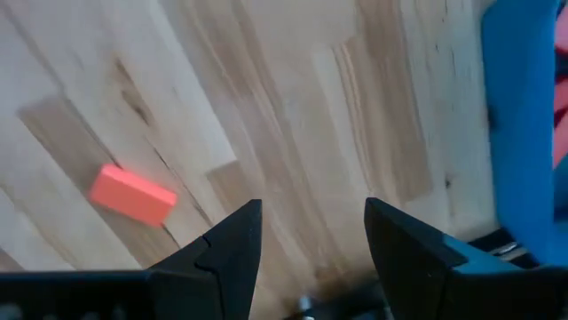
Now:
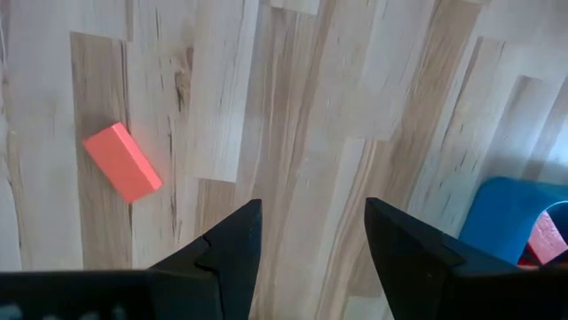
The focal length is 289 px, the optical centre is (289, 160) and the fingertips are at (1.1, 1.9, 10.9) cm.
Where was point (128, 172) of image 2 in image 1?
[140, 201]
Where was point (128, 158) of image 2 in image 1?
[132, 189]
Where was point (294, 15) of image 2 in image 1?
out of view
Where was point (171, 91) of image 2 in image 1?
[129, 111]
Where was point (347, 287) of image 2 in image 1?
[398, 196]
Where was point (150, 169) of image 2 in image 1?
[158, 188]
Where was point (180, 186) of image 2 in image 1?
[193, 188]
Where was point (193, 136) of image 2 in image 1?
[174, 138]
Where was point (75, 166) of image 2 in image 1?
[101, 220]
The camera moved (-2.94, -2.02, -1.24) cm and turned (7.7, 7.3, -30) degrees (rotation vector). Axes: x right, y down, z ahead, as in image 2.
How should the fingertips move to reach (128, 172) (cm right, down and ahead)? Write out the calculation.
Same point in image 1: (140, 201)
Lens distortion: small
Corrected for the turn = (140, 201) rotated by (-7.7, -7.3, 30) degrees = (78, 146)
Shift in x = 78 - 128 = -50 px
Pixels from centre = 78 - 289 = -211 px
Depth = (focal length * move right - pixels from centre * move ahead) / shift = (289 * (-2.94) - (-211) * (-1.24)) / (-50) = (-849.66 - 261.64) / (-50) = -1111.3 / (-50) = 22.2 cm
Right of the camera = (x - centre x) * depth / focal length = (128 - 289) * 22.2 / 289 = -12.4 cm
Down from the camera = (y - centre y) * depth / focal length = (172 - 160) * 22.2 / 289 = 0.9 cm
Offset = (right, down, depth) - fingertips = (-12.4, 0.9, 22.2) - (1.1, 1.9, 10.9) = (-13.5, -1.0, 11.3) cm
Would closing now pinch that exact spot? no
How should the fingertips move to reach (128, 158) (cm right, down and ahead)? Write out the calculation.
Same point in image 1: (132, 189)
Lens distortion: small
Corrected for the turn = (132, 189) rotated by (-7.7, -7.3, 30) degrees = (78, 131)
Shift in x = 78 - 128 = -50 px
Pixels from centre = 78 - 289 = -211 px
Depth = (focal length * move right - pixels from centre * move ahead) / shift = (289 * (-2.94) - (-211) * (-1.24)) / (-50) = (-849.66 - 261.64) / (-50) = -1111.3 / (-50) = 22.2 cm
Right of the camera = (x - centre x) * depth / focal length = (128 - 289) * 22.2 / 289 = -12.4 cm
Down from the camera = (y - centre y) * depth / focal length = (158 - 160) * 22.2 / 289 = -0.2 cm
Offset = (right, down, depth) - fingertips = (-12.4, -0.2, 22.2) - (1.1, 1.9, 10.9) = (-13.5, -2.1, 11.3) cm
Would closing now pinch that exact spot? no
